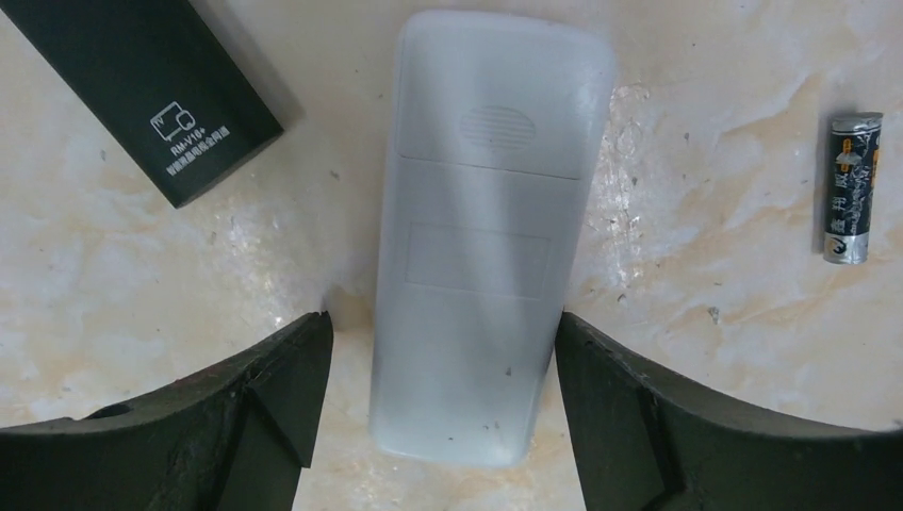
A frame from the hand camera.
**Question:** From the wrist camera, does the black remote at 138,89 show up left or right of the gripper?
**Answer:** left

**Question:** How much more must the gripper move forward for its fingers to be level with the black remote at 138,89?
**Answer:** 1.1 inches

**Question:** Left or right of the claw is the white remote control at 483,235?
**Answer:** right

